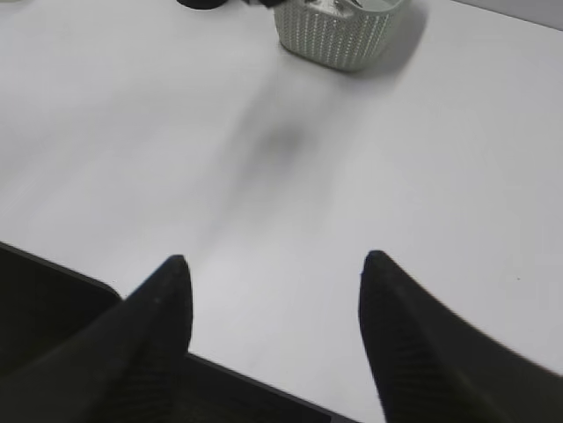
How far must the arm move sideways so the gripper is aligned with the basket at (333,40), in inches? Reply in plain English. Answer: The arm's lateral step to align the jaws with the basket at (333,40) is 2.7 inches to the right.
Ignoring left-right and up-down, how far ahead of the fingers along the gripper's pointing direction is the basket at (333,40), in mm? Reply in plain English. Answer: Along the tool axis, the basket at (333,40) sits beyond the tool tip by 401 millimeters.
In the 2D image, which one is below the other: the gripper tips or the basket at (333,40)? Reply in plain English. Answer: In the 2D image, the gripper tips are below the basket at (333,40).
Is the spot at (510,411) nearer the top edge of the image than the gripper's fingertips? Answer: No.
